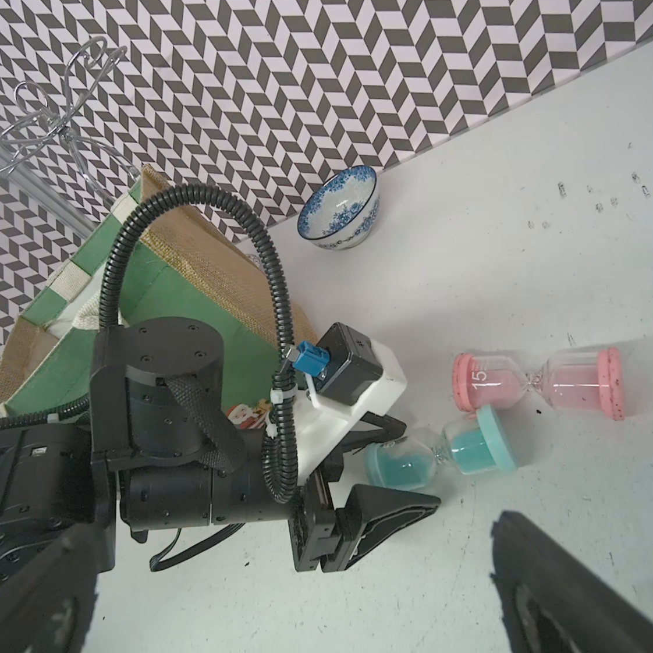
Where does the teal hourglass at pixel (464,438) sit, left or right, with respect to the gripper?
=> right
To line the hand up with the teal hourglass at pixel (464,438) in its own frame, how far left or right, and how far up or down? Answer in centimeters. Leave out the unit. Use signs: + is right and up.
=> [13.3, -10.3]
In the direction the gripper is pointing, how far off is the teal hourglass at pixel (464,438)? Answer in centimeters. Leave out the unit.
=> 14.8
